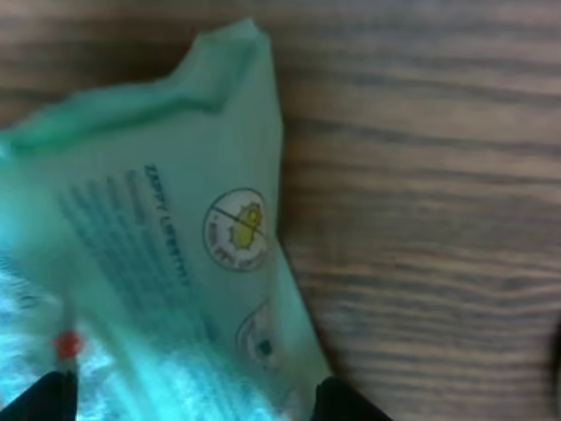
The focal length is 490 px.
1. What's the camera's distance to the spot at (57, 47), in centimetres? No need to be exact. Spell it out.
Nine centimetres.
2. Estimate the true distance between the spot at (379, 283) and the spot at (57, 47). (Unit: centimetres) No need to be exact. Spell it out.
Nine centimetres.
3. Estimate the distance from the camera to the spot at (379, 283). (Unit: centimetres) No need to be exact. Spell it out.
Eleven centimetres.
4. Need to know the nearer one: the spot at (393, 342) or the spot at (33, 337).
The spot at (33, 337).
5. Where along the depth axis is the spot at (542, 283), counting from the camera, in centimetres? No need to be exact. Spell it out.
Twelve centimetres.
